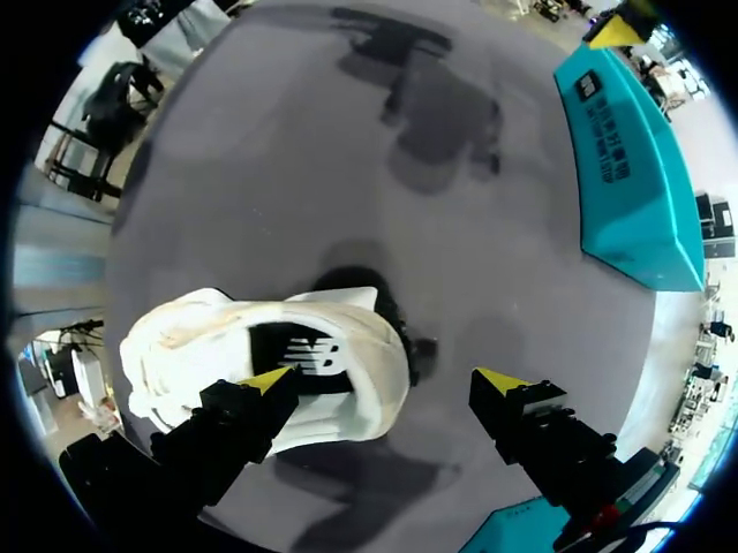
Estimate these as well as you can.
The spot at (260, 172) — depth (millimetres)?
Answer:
195 mm
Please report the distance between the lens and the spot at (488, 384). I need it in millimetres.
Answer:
87 mm
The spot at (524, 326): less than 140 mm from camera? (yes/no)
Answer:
No
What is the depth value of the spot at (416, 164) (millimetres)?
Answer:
209 mm
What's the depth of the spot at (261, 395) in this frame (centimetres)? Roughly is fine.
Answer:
7 cm
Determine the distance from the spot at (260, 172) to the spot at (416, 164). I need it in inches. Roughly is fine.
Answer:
6 in
